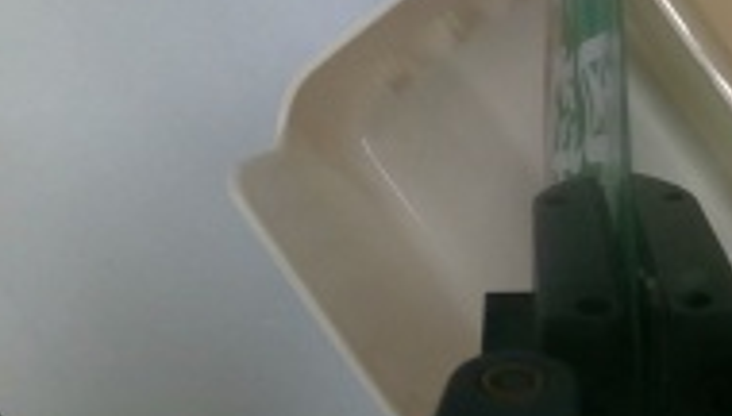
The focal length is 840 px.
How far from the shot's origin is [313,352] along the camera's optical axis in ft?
1.046

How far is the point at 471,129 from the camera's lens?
29.3cm

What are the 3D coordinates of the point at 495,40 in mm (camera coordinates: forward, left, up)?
(288, -45, 58)

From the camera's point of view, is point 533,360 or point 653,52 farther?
point 653,52

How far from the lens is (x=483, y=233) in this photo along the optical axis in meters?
0.296

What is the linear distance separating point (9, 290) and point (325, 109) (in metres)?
0.153

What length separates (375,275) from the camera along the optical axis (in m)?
0.268

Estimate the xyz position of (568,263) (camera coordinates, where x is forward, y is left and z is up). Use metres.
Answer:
(0.091, -0.023, -0.006)

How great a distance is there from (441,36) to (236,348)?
0.138m

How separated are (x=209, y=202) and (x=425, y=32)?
10.3 centimetres

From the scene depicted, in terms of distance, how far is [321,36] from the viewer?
1.008ft

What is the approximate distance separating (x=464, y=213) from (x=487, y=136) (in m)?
0.029

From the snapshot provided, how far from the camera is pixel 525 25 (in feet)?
0.934

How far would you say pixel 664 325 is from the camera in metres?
0.078

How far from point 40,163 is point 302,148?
0.394ft

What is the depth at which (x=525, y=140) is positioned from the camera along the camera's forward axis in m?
0.289

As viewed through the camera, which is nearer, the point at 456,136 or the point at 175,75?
the point at 456,136

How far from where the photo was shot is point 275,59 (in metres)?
0.313

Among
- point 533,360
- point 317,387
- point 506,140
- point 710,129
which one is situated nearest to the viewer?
point 533,360

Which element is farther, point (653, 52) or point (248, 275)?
point (248, 275)

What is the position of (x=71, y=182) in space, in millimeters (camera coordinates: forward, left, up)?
(339, 107, 10)

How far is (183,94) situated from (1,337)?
120 mm

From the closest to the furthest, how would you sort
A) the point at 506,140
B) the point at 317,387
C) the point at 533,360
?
the point at 533,360 < the point at 506,140 < the point at 317,387
